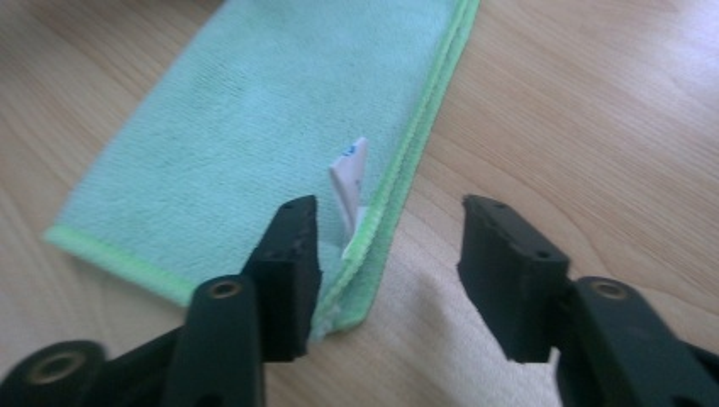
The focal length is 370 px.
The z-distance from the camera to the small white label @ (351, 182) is 12.8 cm.
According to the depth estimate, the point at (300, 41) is 19.3 cm from the camera.
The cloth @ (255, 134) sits 16.7 cm from the camera.
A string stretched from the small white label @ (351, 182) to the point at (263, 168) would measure 5.1 cm.
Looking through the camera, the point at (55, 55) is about 19.3 cm away.
